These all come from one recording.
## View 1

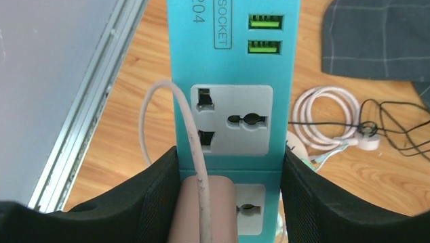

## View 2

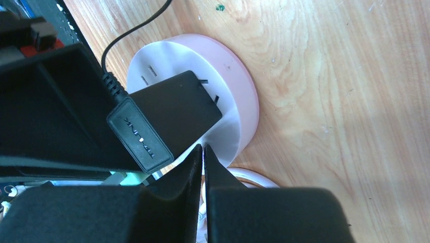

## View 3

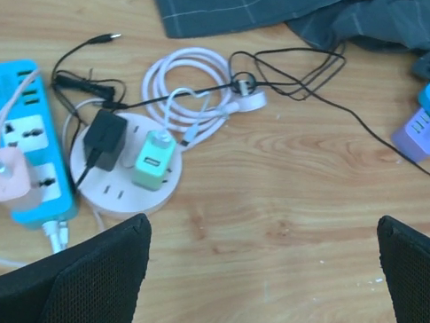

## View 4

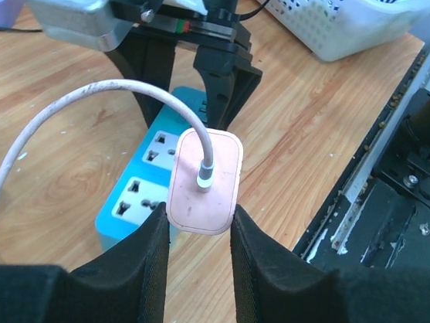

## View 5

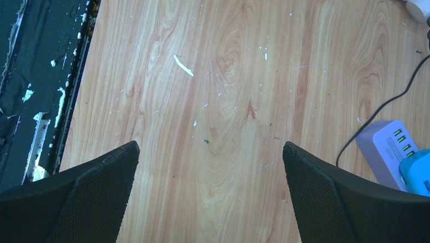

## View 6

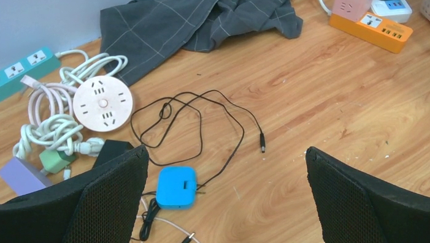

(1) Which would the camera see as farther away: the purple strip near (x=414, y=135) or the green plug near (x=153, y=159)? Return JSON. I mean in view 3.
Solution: {"estimate": "purple strip"}
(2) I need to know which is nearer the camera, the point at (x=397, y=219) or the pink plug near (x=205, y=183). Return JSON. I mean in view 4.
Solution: {"estimate": "pink plug near (x=205, y=183)"}
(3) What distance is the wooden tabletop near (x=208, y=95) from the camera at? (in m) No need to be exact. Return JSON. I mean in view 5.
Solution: {"estimate_m": 0.29}
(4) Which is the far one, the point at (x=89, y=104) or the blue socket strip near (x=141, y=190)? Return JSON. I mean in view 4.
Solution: {"estimate": "point at (x=89, y=104)"}
